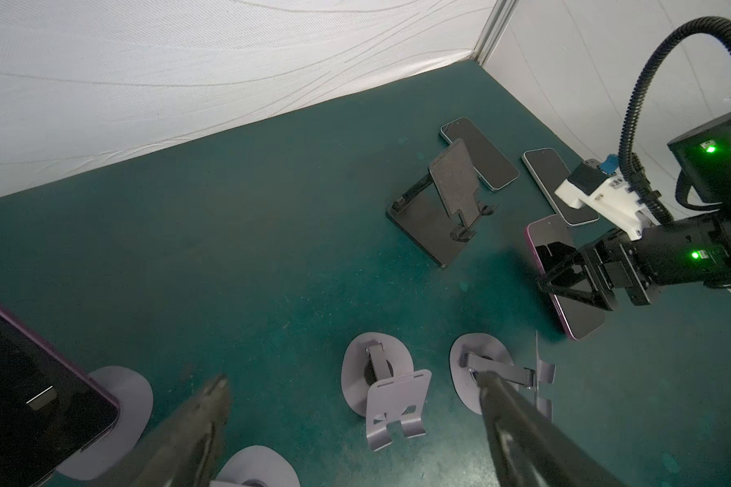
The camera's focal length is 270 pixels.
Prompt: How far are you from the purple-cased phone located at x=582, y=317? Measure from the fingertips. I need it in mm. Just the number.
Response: 394

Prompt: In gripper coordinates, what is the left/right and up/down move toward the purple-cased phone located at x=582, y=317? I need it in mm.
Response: 297 to the right; 160 down

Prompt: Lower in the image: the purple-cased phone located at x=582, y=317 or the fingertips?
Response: the fingertips

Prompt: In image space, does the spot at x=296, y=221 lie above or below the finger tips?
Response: above

